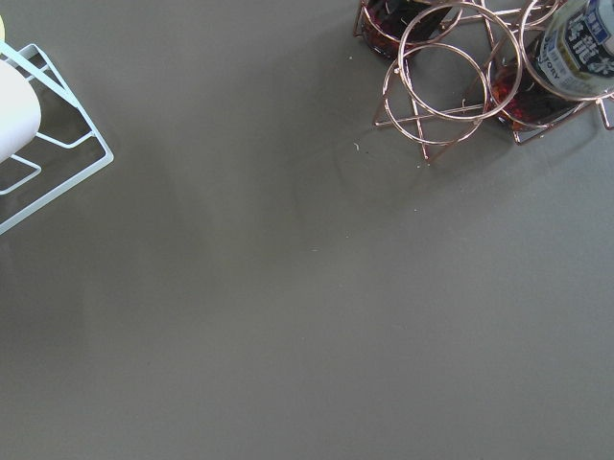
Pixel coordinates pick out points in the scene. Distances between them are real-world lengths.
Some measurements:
the point at (197, 29) / the point at (276, 368) distance: 326 mm
range to the point at (546, 385): 401 mm
estimated depth of the point at (350, 258): 408 mm
